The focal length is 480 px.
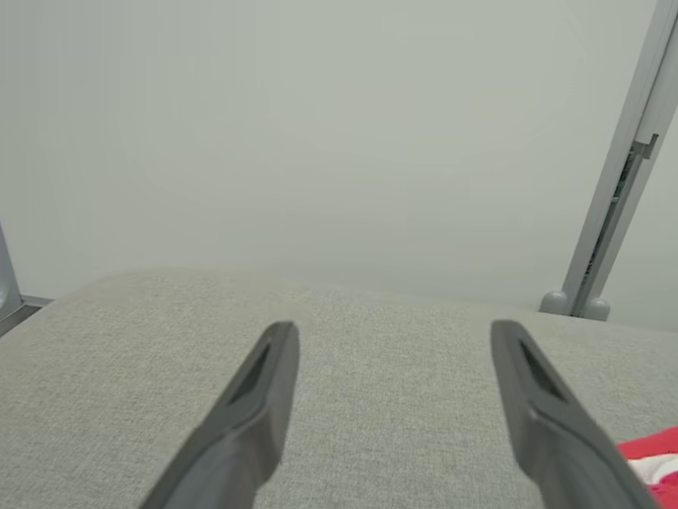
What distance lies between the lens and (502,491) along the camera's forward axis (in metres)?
0.231

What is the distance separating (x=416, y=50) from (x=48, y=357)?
55.8cm

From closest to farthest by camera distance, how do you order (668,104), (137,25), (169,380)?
(169,380) → (668,104) → (137,25)

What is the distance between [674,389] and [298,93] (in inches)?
23.44

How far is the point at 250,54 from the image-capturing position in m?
0.708

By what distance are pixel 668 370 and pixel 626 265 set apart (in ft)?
1.378

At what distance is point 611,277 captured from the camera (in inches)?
28.47

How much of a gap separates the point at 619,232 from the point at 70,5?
848mm

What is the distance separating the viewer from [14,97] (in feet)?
2.583

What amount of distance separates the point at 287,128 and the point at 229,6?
0.554ft

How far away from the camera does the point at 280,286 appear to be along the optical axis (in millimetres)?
443

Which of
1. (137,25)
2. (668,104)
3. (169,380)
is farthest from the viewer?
(137,25)

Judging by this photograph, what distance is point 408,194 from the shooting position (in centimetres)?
73.7

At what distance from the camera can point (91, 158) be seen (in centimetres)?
80.7

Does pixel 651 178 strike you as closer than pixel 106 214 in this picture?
Yes

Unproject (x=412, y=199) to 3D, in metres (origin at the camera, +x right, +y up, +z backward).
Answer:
(0.113, 0.085, -0.738)

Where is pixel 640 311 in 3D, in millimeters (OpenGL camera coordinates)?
(502, -93, -734)

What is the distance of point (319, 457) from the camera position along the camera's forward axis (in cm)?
25.3

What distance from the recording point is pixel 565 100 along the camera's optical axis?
2.128ft

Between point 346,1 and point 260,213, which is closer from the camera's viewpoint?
point 346,1

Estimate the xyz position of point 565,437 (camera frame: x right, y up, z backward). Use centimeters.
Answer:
(3.5, -2.8, -6.8)

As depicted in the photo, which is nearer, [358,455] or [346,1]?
[358,455]

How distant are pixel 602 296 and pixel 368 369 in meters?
0.582
